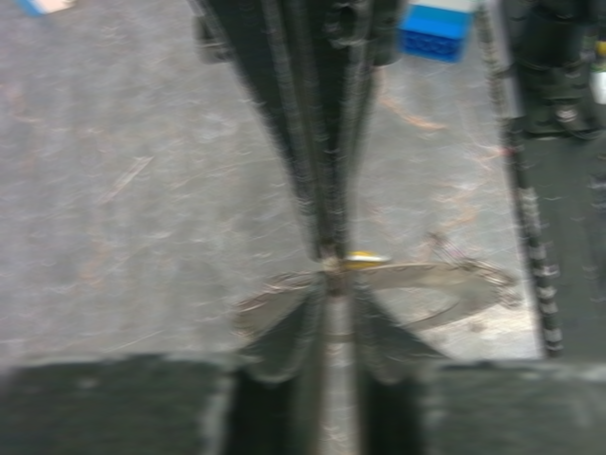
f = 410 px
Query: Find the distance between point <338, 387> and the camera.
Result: 82 millimetres
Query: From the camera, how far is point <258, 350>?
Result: 81 millimetres
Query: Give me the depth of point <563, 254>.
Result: 311 millimetres
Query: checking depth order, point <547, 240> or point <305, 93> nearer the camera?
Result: point <305, 93>
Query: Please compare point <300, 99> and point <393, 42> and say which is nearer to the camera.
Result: point <300, 99>
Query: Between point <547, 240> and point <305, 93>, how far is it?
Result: 289 millimetres
